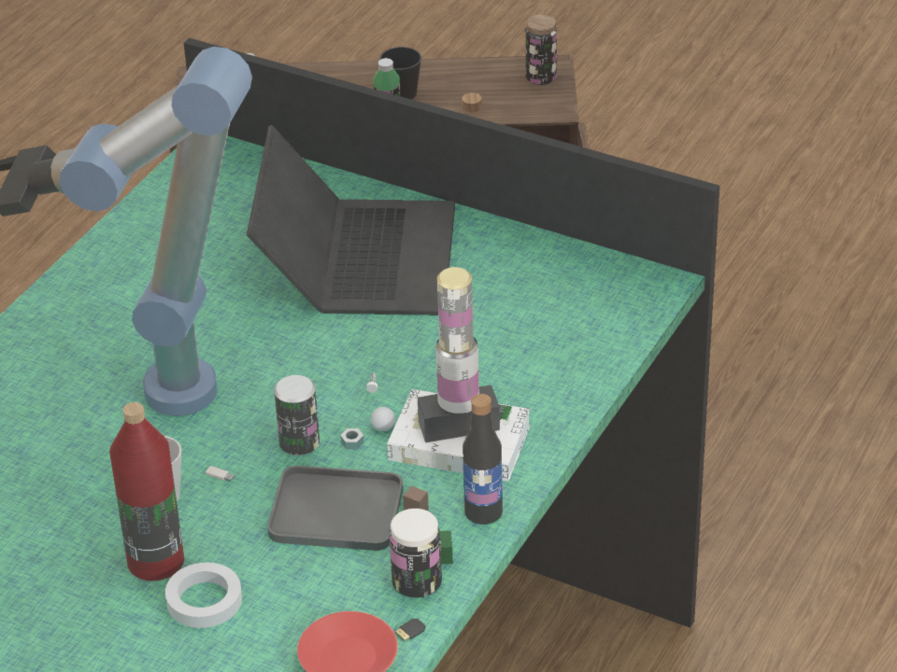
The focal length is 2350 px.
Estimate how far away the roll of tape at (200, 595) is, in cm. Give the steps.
True size: about 11.4 cm
Edges: (165, 595), (241, 595)
Size in the image = 241 - 165 = 76 px
Distance = focal length * true size / size in the image = 2350 * 11.4 / 76 = 352.5 cm
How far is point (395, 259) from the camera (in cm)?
416.8
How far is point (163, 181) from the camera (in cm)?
438.8
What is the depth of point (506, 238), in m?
4.225
